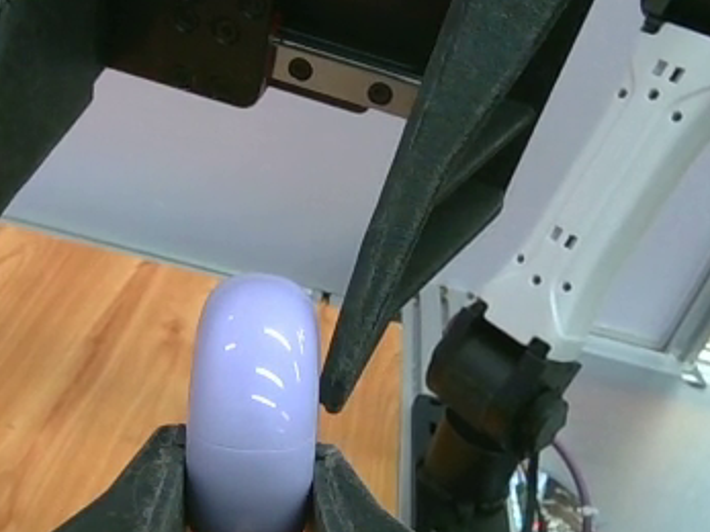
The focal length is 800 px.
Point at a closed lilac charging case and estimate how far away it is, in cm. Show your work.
Pixel: (258, 391)
Edges: (189, 415), (316, 423)
Size in the image = √((316 − 189)² + (423 − 415)²) = 127 px
Physical size ≈ 1.9 cm
Depth = focal length × physical size ÷ size in the image = 800 × 1.9 ÷ 127 = 12.0 cm
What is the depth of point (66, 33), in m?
0.164
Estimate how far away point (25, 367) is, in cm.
62.0
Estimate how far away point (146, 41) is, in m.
0.188
